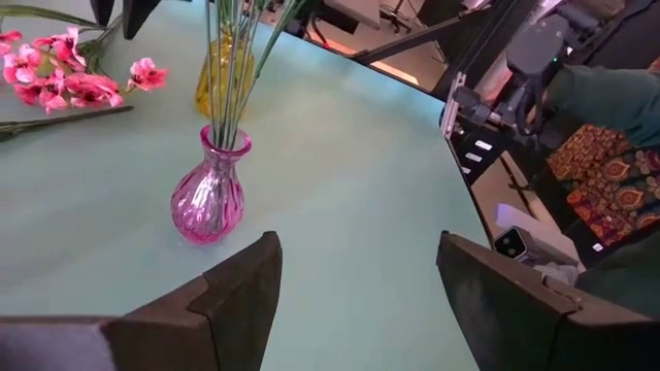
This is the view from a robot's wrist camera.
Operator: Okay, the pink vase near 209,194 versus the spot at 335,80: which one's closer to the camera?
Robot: the pink vase near 209,194
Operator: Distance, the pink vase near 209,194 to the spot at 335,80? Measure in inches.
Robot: ~18.6 in
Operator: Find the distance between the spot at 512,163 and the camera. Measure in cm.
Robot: ~303.4 cm
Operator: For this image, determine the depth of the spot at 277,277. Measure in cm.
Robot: ~9.9 cm
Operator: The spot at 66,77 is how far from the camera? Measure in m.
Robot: ~0.329 m
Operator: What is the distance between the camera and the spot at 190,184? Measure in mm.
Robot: ~268 mm
